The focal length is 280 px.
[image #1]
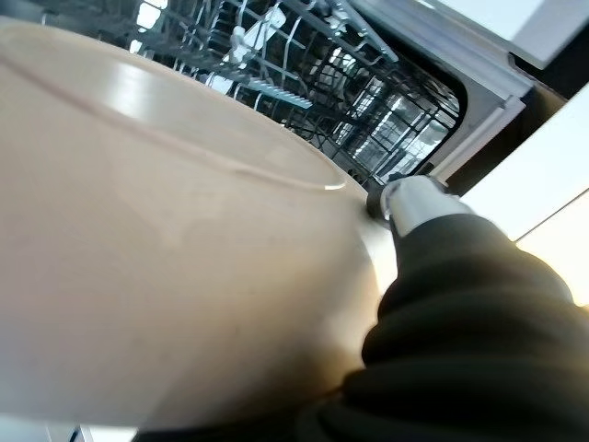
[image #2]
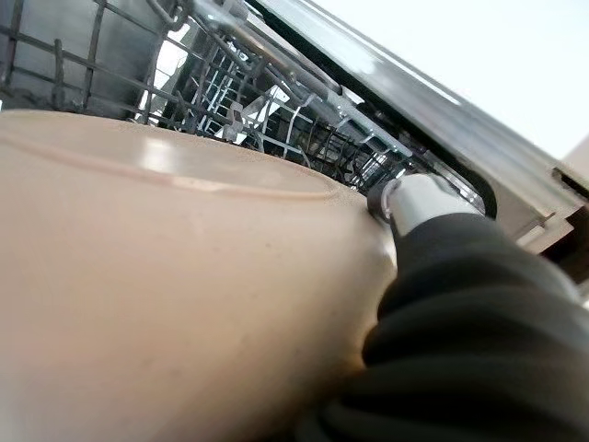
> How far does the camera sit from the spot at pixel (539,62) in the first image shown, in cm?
19.5 cm from the camera.
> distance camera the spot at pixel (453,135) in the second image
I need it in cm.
Somewhere near 22.1 cm.
